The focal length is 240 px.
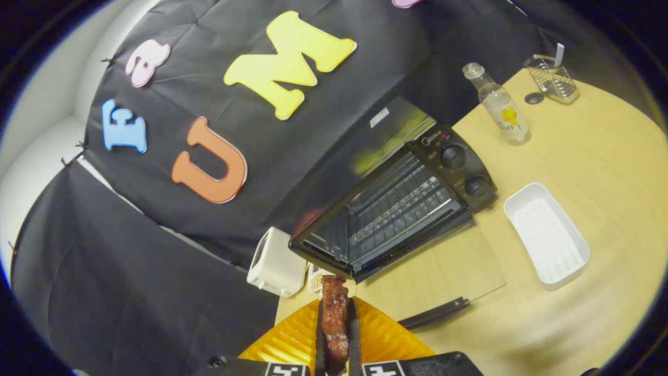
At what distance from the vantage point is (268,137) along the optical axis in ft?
2.351

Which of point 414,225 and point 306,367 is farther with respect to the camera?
point 414,225

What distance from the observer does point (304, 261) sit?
0.730 m

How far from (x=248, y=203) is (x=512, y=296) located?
0.869 metres

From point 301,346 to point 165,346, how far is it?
1.141 metres

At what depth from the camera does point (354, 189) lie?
340mm

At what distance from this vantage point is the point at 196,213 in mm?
881

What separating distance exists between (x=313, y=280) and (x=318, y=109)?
592mm

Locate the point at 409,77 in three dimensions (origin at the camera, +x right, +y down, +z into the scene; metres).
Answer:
(0.225, -0.381, 0.588)

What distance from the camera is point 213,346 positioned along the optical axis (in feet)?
2.058

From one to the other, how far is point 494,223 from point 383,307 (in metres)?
0.271

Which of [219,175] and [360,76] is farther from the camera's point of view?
[219,175]

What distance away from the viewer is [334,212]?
1.237ft

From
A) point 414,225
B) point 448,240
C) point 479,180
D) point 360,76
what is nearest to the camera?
point 479,180

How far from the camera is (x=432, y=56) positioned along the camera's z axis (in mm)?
539

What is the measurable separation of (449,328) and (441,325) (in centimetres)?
1.8

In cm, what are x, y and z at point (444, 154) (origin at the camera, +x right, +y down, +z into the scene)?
(15.8, -5.8, 29.8)

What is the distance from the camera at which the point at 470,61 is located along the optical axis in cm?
52.4

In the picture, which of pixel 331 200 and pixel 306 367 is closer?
pixel 306 367

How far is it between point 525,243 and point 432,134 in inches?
8.63

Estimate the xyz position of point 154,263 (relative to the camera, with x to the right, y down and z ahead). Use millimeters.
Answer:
(-659, 289, 601)

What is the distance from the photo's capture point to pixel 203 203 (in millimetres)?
852

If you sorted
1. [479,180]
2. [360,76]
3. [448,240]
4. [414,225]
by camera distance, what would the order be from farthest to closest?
[360,76] > [414,225] > [448,240] > [479,180]
